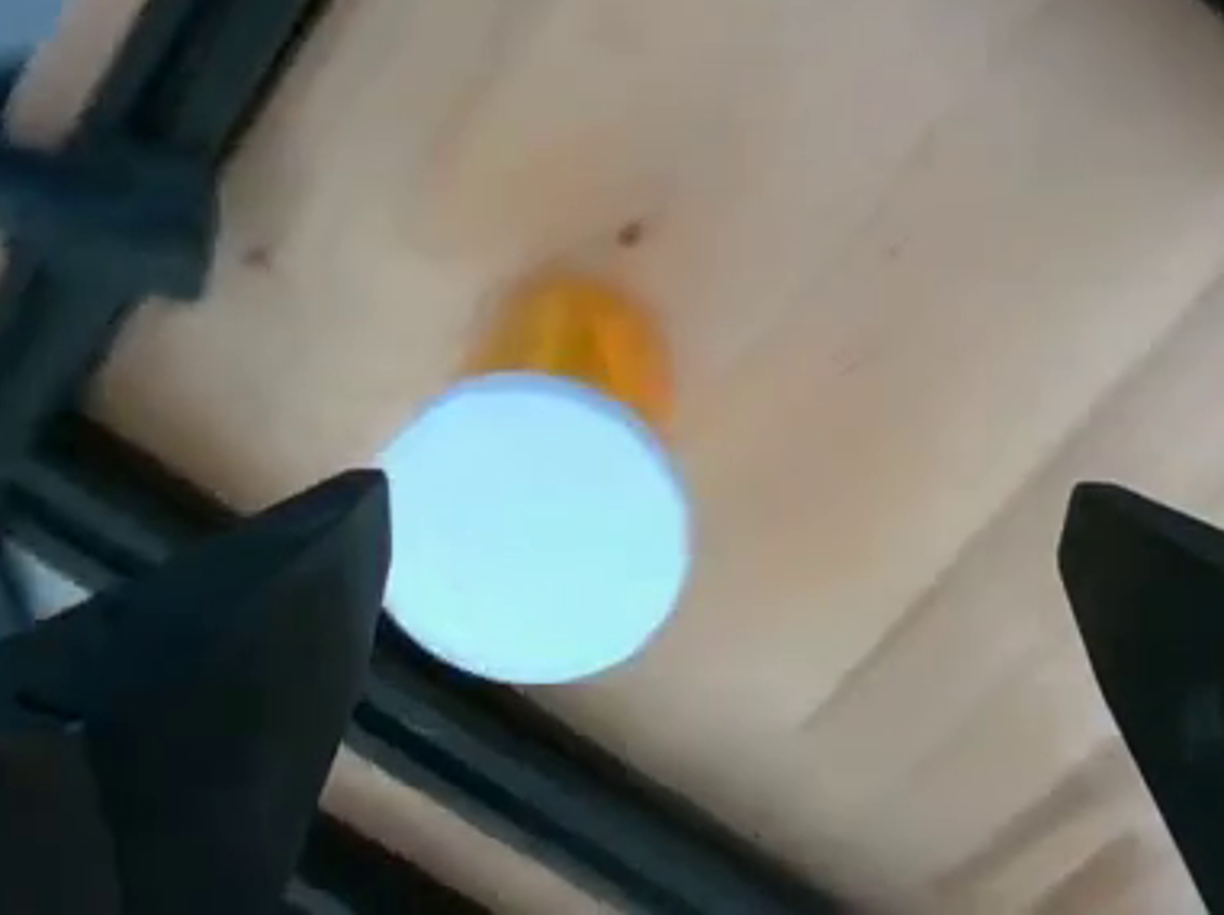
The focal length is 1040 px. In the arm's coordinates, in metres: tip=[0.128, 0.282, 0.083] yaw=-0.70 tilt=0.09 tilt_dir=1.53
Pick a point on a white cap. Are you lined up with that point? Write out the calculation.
White cap: at (538, 492)
Spot straight below the gripper: (716, 311)
Offset right in the image ≈ -0.025 m
Offset up in the image ≈ -0.008 m
Image right, in the arm's axes = (cos(yaw), sin(yaw)) = (cos(-0.70), sin(-0.70)) = (0.765, -0.644)
Image up, in the arm's axes = (-sin(yaw), cos(yaw)) = (0.644, 0.765)
Move = offset right · image right + offset up · image up = -0.025 · (0.765, -0.644) + (-0.008) · (0.644, 0.765) = (-0.024, 0.010) m
Target = tip + move = (0.128, 0.282) + (-0.024, 0.010) = (0.104, 0.292) m
Distance to move = √((-0.024)² + 0.010²) = 0.026 m
Lined up (within 0.02 m)? 0.026 ≥ 0.02, so no
